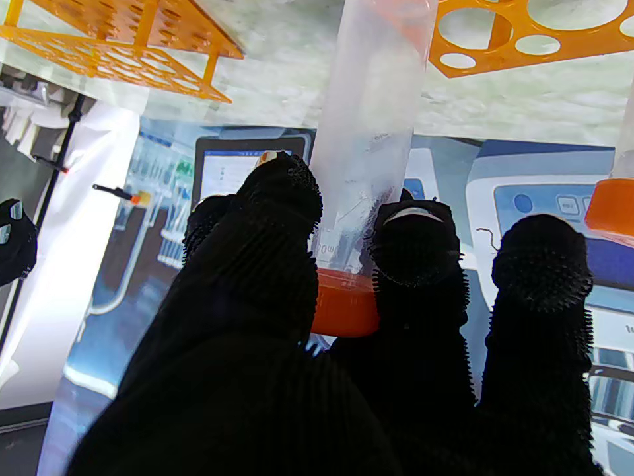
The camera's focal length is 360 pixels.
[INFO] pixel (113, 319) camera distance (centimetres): 107.7
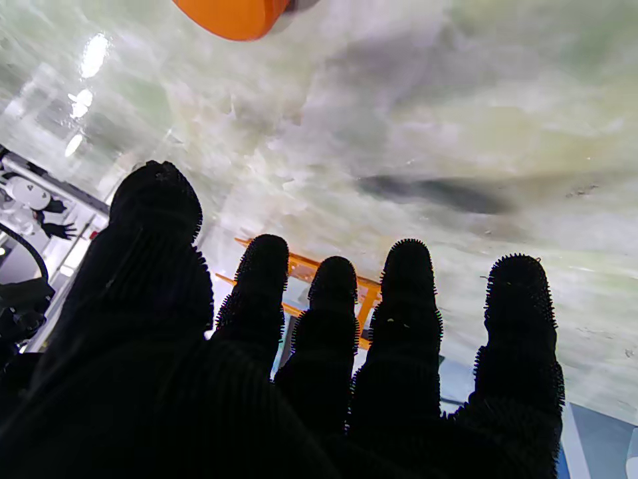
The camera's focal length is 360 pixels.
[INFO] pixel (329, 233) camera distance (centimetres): 26.3
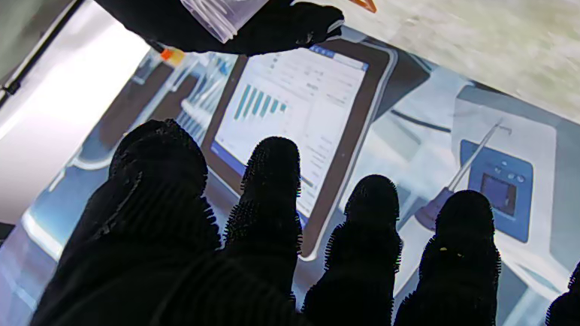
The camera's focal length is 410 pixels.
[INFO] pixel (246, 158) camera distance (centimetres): 83.1
